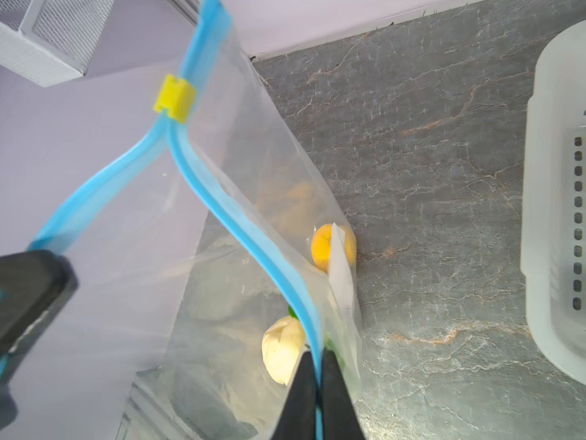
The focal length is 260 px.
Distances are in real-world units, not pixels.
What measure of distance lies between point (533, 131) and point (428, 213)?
14.6 cm

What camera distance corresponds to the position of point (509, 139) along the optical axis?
293 millimetres

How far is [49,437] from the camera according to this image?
510mm

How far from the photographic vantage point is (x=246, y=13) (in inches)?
22.11

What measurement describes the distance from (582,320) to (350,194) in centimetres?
28.6

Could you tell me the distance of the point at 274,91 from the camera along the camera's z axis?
1.885 ft

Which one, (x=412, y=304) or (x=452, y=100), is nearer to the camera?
(x=412, y=304)

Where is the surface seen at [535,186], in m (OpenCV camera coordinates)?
(0.192, -0.025, 0.189)

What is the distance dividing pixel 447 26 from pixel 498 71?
4.49 inches

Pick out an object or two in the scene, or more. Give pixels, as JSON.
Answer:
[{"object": "yellow slider", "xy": [174, 98]}]

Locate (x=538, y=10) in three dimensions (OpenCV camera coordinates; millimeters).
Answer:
(317, -253, 304)

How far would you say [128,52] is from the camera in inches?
20.40

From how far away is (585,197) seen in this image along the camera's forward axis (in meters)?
0.240

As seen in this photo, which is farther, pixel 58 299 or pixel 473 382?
pixel 473 382

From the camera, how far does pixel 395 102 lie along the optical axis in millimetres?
395

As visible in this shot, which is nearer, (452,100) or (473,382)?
(473,382)

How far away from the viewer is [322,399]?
0.232 feet

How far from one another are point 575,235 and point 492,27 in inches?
11.07
